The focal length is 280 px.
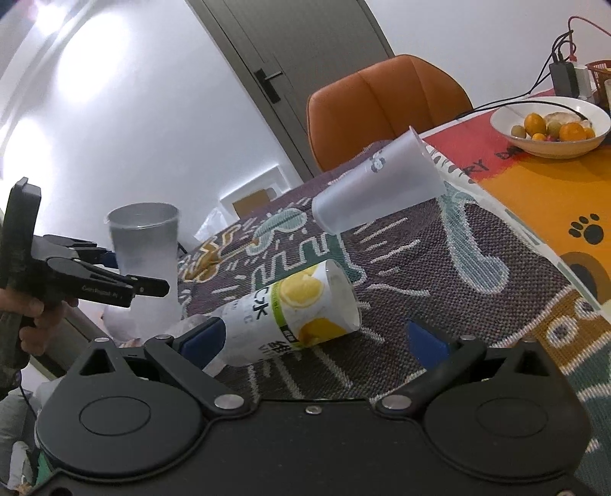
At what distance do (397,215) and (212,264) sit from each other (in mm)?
333

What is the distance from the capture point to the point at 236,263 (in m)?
0.442

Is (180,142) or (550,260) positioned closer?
(550,260)

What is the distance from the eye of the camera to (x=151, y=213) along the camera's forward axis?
268 millimetres

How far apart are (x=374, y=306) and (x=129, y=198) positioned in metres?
2.066

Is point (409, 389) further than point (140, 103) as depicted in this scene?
No

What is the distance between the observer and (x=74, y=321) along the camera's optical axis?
6.556ft

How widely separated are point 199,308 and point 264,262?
121 millimetres

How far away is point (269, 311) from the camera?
216mm

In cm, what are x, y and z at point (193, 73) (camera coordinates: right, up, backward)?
(-71.5, 107.5, -134.7)

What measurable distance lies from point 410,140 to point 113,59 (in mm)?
2019

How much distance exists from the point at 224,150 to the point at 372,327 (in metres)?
1.691

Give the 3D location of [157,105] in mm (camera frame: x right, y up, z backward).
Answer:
(-976, 924, -1414)

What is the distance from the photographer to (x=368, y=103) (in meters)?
0.716

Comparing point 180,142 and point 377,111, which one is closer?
point 377,111

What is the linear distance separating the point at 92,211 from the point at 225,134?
49.34 inches

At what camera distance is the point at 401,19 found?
1.003 meters

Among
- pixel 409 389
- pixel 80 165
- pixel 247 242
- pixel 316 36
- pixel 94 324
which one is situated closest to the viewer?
pixel 409 389

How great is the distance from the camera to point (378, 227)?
328 millimetres

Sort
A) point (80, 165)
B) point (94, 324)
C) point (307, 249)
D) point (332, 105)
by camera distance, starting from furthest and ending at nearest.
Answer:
point (94, 324)
point (80, 165)
point (332, 105)
point (307, 249)

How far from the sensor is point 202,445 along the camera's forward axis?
0.136 feet

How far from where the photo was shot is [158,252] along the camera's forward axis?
0.252 metres

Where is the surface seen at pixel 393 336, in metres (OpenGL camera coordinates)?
(0.061, -0.064, -0.204)
